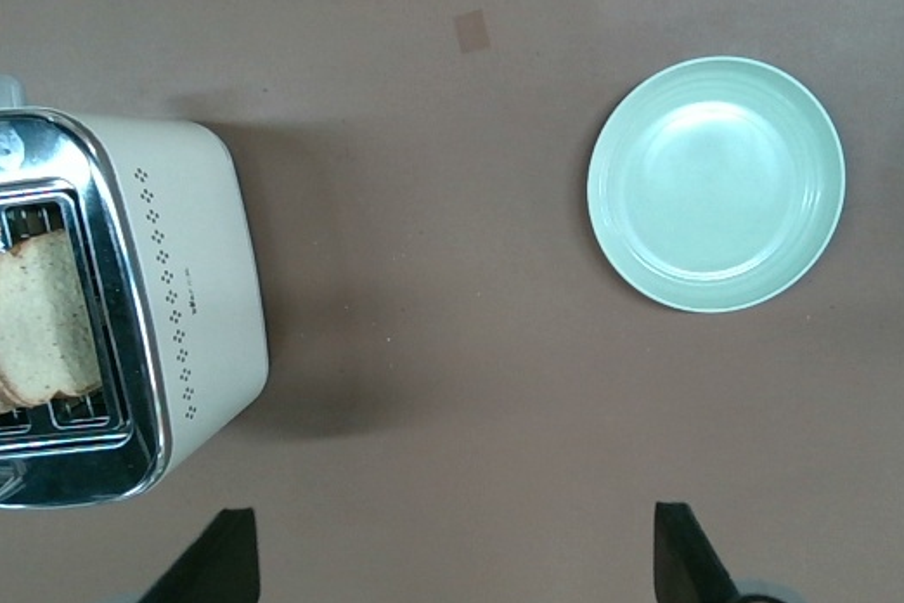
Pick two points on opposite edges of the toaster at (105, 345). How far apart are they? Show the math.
Real size ≈ 24.3 cm
Endpoints: (105, 116), (105, 501)
Apparent size = 501 - 116 = 385 px
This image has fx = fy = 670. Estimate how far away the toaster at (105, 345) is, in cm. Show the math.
Distance = focal length × real size / apparent size = 670 × 24.3 / 385 = 42.3 cm
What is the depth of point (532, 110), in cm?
54.1
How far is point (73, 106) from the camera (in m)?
0.560
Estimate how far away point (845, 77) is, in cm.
52.4
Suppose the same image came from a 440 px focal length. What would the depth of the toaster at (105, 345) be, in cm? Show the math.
Distance = focal length × real size / apparent size = 440 × 24.3 / 385 = 27.8 cm
